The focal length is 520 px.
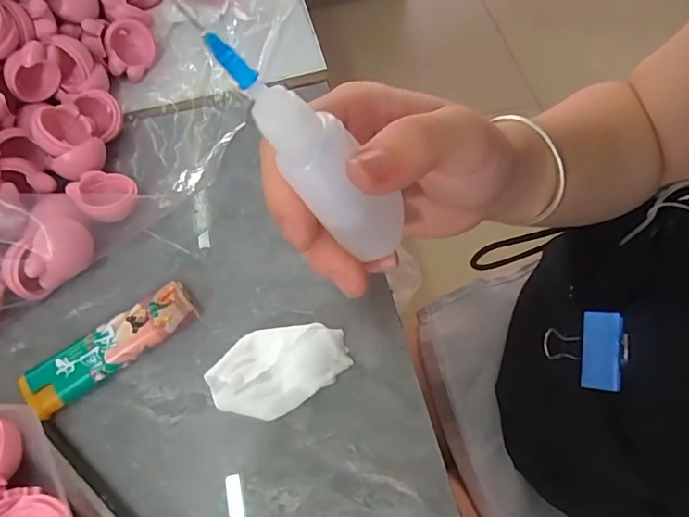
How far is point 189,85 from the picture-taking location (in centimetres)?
30.7

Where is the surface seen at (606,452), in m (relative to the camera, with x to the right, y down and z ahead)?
(0.154, 0.114, 0.312)

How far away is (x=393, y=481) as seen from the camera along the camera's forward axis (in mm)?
206

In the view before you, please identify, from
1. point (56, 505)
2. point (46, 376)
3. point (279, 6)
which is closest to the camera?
point (56, 505)

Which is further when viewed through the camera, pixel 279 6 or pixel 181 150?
pixel 279 6

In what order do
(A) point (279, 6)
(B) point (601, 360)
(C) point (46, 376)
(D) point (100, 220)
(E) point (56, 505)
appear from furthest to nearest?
(A) point (279, 6), (B) point (601, 360), (D) point (100, 220), (C) point (46, 376), (E) point (56, 505)

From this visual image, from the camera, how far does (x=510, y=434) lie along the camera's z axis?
35.3 cm

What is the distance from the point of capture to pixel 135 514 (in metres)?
0.200

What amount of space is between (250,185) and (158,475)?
0.146 metres

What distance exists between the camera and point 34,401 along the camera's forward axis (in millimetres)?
213

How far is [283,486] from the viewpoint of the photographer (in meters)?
0.205

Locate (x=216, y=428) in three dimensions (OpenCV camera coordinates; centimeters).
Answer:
(-5.4, 7.2, 21.6)

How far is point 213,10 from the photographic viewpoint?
32.7 centimetres

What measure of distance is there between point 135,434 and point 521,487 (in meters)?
0.253

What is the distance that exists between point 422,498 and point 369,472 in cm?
2.3

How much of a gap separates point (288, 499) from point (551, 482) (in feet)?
0.637

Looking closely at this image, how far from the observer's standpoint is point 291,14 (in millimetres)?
329

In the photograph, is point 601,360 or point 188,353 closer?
point 188,353

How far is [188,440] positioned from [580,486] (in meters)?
0.237

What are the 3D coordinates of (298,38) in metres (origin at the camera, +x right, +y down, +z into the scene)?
(-0.029, -0.140, 0.327)

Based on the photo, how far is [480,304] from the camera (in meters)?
0.434

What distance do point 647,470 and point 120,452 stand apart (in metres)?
0.285
